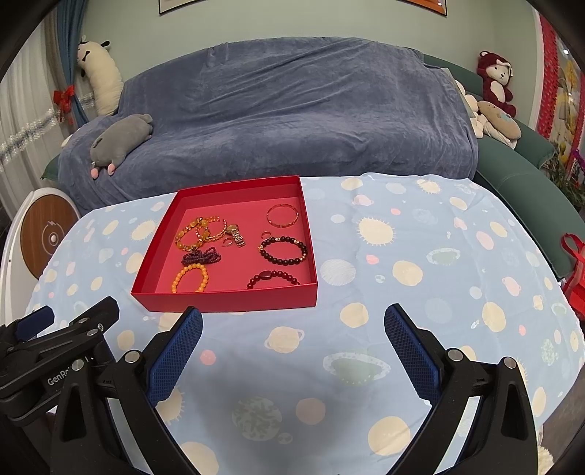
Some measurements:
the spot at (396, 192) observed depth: 17 inches.
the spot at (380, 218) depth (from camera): 15 inches.
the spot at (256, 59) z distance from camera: 37 inches.
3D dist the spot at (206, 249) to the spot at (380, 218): 12 inches.
